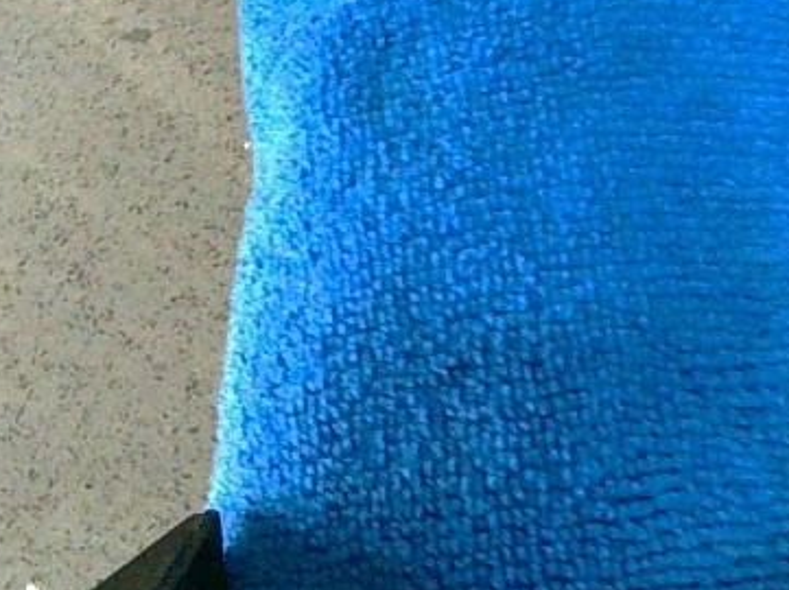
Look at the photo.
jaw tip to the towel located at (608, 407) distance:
1.9 centimeters
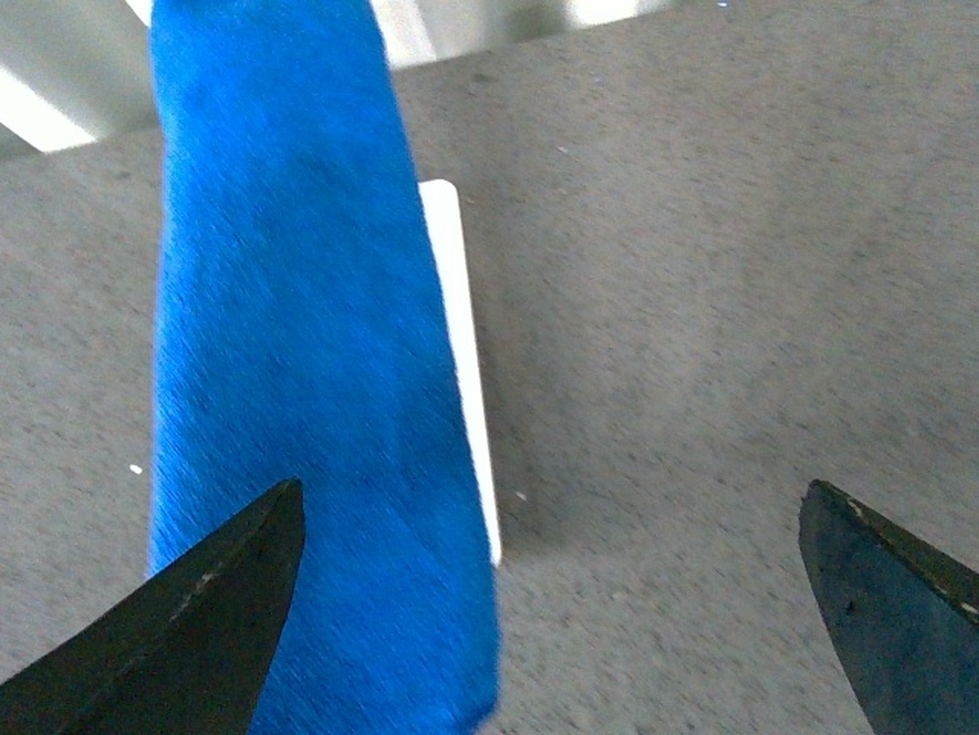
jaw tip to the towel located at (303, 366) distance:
10.1 centimeters
